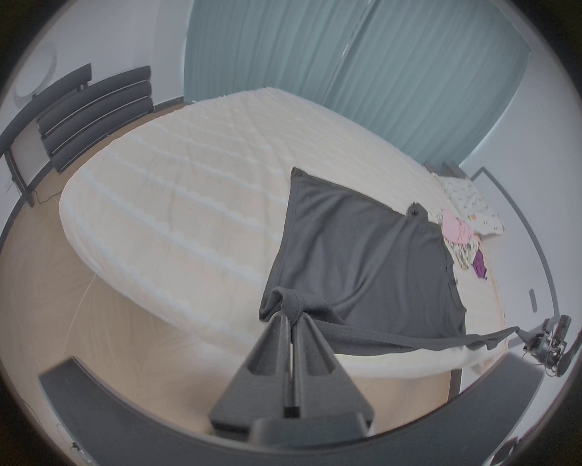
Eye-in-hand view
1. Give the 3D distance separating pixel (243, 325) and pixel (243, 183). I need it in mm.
239 millimeters
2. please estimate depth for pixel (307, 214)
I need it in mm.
287 millimeters
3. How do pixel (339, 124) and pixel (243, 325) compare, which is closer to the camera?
Pixel (243, 325)
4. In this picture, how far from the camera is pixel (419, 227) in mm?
414 millimeters
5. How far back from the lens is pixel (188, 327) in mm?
149 millimeters
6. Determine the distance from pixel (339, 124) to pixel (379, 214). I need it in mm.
730 millimeters
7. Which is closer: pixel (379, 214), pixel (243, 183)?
Pixel (243, 183)
